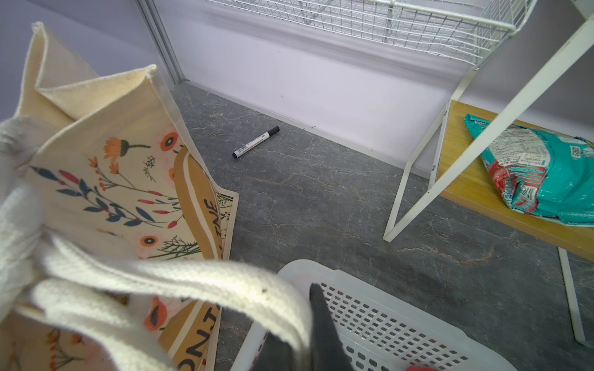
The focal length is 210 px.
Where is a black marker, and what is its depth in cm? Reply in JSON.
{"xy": [256, 142], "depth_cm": 50.5}
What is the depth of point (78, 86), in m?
0.151
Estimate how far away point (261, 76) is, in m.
0.553
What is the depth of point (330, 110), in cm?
51.6
